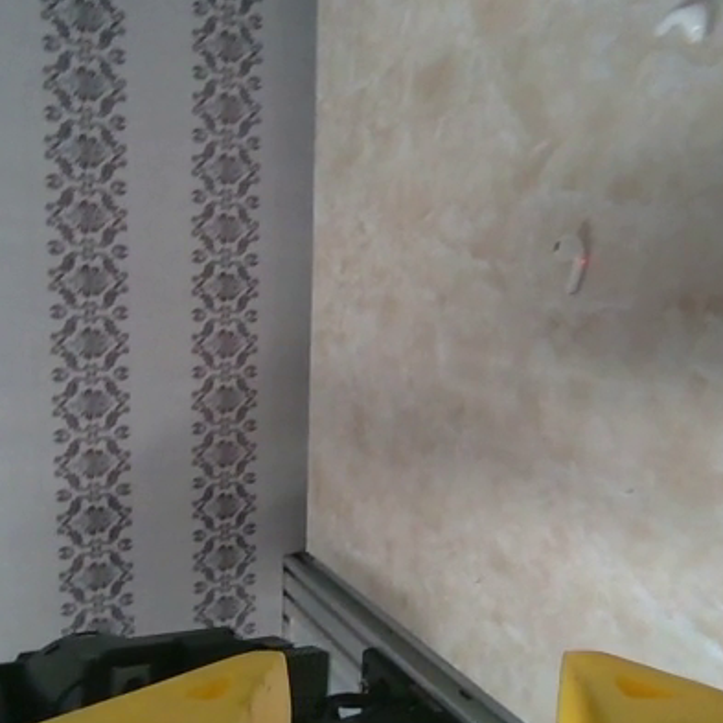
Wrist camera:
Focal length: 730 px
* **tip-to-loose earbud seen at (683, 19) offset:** 126 mm right, 93 mm up, 320 mm forward
